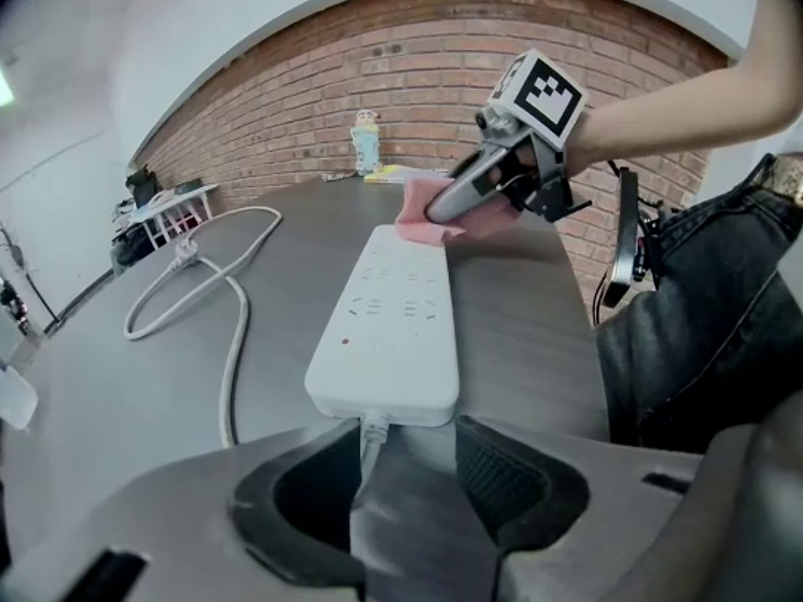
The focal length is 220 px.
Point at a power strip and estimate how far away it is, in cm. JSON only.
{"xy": [386, 353], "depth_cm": 12.7}
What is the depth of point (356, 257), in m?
0.27
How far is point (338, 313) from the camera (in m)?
0.15
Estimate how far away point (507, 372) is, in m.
0.15
